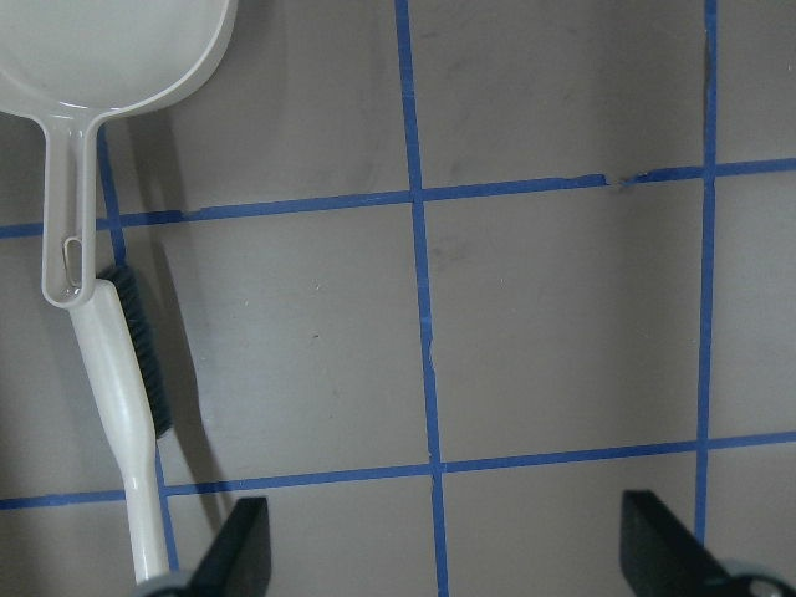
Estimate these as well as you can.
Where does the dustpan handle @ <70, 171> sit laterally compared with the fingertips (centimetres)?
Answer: The lateral offset of the dustpan handle @ <70, 171> from the gripper fingertips is 24.4 centimetres to the left.
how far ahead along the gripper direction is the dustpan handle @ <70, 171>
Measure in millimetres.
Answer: Projected onto the approach axis, the distance from the fingertips to the dustpan handle @ <70, 171> comes to 251 millimetres.
